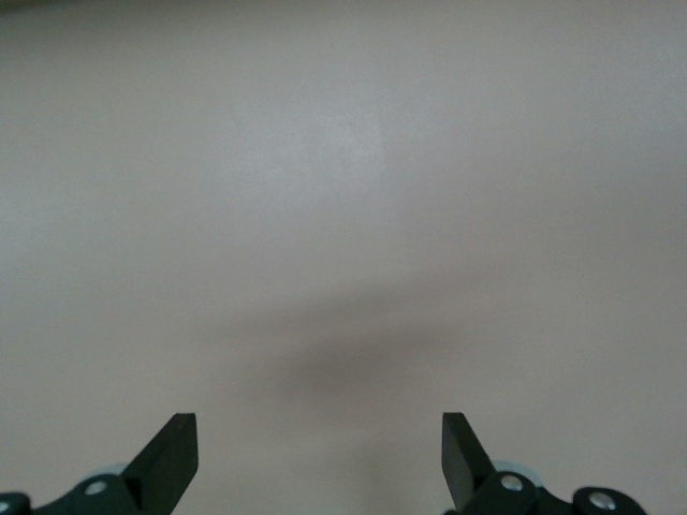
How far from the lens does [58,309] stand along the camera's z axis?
0.60 m

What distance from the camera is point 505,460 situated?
25.25 inches

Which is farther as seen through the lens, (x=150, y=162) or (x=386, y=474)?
(x=386, y=474)

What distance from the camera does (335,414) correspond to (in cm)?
62.9

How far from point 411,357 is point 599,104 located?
1.460 ft

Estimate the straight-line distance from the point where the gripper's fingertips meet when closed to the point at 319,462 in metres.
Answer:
0.54

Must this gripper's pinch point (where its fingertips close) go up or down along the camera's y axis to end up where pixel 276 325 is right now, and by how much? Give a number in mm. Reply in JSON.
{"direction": "down", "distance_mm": 31}

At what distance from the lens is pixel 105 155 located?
0.57m

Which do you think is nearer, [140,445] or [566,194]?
[566,194]

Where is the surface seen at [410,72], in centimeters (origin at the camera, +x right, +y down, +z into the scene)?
(8.7, -25.9, 56.5)

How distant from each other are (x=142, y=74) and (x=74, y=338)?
1.284 ft

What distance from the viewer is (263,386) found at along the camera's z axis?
0.62 m

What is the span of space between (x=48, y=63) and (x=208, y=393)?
509 mm

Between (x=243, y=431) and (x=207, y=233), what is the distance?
0.30 m

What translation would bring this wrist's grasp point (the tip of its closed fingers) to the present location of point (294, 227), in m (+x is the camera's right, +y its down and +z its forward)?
(-0.064, -0.111, 0.427)

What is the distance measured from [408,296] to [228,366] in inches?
11.27

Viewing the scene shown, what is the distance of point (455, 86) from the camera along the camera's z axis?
0.57 meters

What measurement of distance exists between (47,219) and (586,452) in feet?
2.87

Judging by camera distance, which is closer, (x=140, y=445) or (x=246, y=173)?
(x=246, y=173)

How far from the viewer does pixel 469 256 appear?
1.968 feet

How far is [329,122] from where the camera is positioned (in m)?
0.57

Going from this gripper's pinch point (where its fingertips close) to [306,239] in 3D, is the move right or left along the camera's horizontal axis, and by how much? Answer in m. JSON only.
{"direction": "left", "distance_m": 0.047}

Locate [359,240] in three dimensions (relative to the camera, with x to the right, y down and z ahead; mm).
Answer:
(17, -30, 595)

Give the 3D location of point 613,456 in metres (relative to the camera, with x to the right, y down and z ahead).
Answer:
(0.416, 0.303, 0.643)

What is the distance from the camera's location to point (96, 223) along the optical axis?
58.7 centimetres
